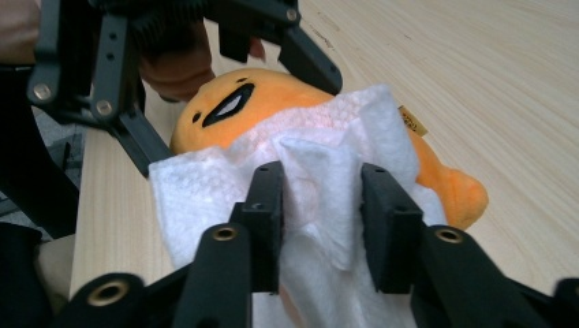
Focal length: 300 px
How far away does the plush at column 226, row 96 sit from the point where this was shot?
13.7 cm
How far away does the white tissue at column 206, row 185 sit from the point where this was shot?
9.5 cm
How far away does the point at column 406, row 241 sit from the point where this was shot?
7.2 cm
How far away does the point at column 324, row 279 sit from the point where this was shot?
8.4 cm
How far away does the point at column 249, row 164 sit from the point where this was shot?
10.7 cm
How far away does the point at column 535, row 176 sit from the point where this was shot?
19.8 cm
